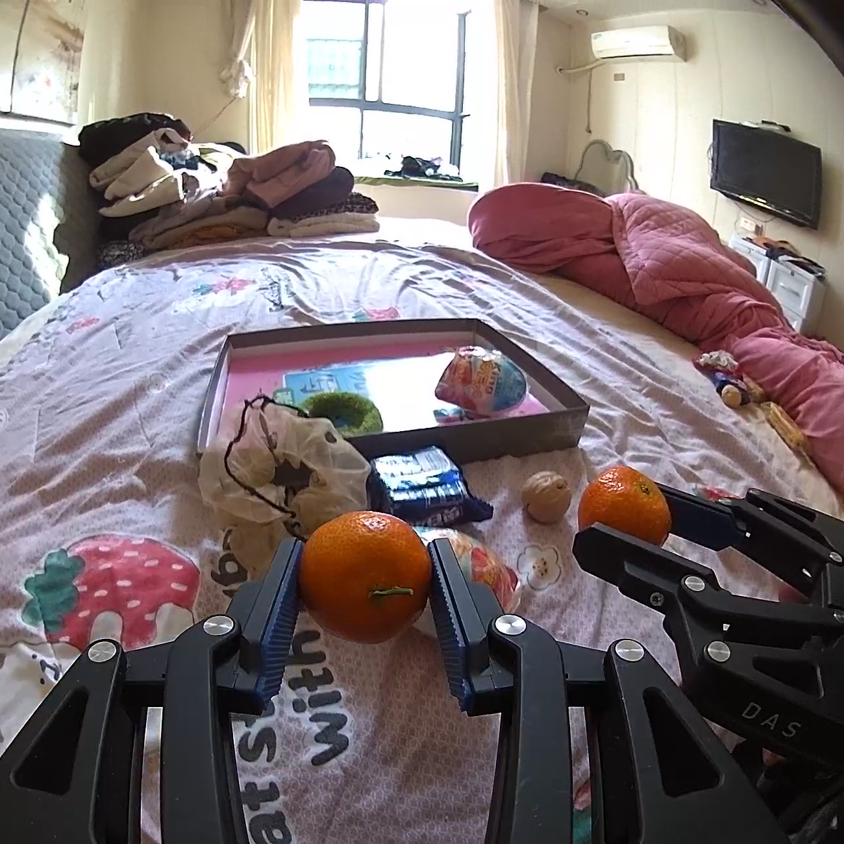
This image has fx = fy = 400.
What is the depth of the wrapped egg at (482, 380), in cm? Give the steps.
Actual size ≈ 6.8 cm
Edge pixels: (447, 365), (523, 399)
Apparent size = √((523 − 447)² + (399 − 365)²) = 83 px
Distance from the camera = focal length × actual size / apparent size = 400 × 6.8 / 83 = 32.8 cm
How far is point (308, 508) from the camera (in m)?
0.203
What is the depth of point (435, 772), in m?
0.122
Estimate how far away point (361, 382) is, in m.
0.376
